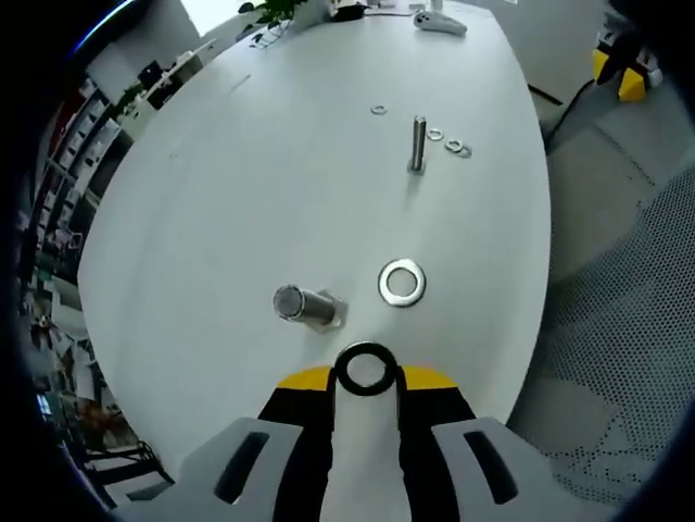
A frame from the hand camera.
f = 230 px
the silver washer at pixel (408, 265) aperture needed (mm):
36
